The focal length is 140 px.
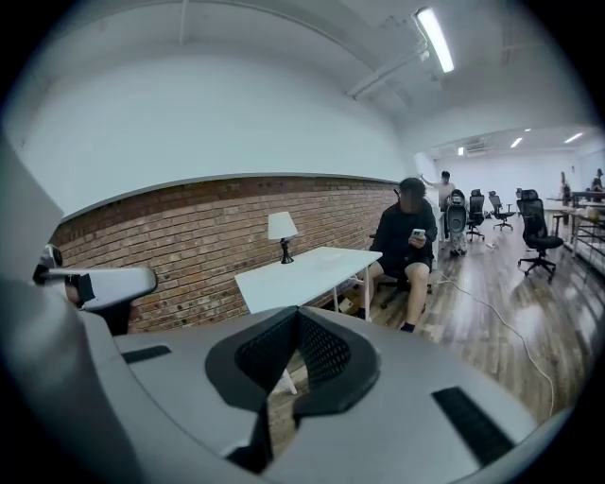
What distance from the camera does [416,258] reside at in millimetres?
1040

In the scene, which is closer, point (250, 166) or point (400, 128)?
point (250, 166)

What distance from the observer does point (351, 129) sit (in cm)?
151.5

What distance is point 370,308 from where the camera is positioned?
52.91 inches

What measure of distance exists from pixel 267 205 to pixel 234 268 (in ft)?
1.824

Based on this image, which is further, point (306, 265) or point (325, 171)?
point (325, 171)

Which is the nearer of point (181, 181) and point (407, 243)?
point (181, 181)

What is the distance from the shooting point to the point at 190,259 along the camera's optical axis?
2.711 ft

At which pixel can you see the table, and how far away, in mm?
(302, 274), 758 mm

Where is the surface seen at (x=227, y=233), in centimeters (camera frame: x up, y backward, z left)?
(3.6, -96.3, 53.1)

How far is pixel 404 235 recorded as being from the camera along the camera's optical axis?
43.82 inches

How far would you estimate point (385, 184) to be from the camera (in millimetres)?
2169

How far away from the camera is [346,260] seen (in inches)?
32.92

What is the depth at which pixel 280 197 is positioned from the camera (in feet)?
3.860

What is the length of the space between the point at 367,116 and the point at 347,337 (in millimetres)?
2829

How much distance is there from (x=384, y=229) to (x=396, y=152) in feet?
7.303

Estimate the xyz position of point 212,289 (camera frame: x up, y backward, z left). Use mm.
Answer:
(-372, -898, 639)

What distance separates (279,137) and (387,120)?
9.208 feet
